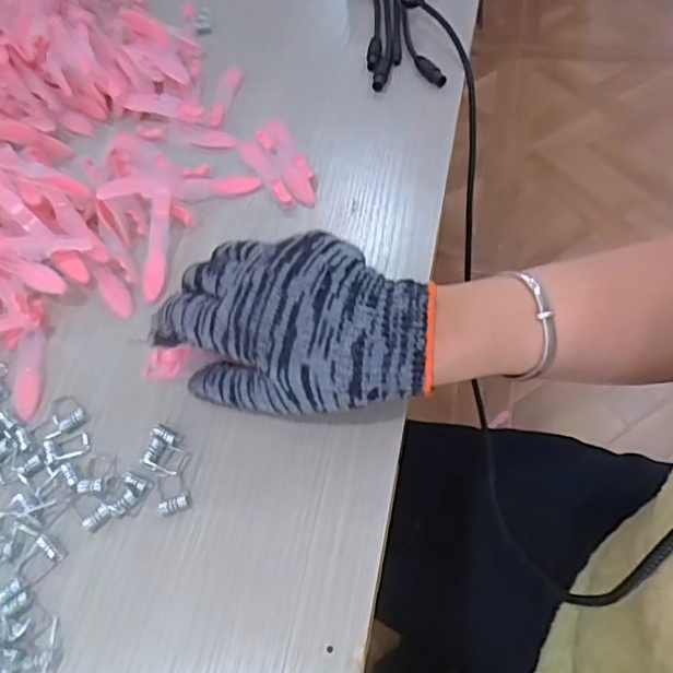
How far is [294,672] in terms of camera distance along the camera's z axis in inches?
10.80

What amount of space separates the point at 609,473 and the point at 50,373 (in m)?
0.43

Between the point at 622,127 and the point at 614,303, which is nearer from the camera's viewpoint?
the point at 614,303

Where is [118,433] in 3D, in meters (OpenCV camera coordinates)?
(-0.118, 0.052, 0.340)

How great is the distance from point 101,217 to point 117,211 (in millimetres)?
11

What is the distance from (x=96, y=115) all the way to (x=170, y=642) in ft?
1.26

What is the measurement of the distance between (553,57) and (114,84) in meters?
1.49

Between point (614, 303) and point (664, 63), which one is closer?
point (614, 303)

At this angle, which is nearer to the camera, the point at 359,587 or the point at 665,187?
the point at 359,587

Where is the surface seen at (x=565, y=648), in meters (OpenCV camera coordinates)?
(0.131, 0.179, 0.360)

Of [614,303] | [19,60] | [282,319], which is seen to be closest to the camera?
[282,319]

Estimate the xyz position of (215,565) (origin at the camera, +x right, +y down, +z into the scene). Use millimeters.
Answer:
(-58, 110, 302)

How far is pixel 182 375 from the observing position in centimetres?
34.9

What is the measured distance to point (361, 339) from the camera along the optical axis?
28.9 cm

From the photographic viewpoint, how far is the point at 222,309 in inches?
11.45

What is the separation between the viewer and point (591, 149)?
1.40 metres

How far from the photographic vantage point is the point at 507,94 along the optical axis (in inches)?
59.00

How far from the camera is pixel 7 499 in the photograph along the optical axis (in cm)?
32.1

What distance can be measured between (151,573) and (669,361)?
0.28 metres

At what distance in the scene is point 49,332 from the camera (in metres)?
0.38

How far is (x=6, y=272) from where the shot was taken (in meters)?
0.38

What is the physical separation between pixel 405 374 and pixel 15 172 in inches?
11.91

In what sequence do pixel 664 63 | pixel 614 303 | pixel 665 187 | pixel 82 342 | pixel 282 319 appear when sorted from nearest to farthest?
pixel 282 319 → pixel 614 303 → pixel 82 342 → pixel 665 187 → pixel 664 63
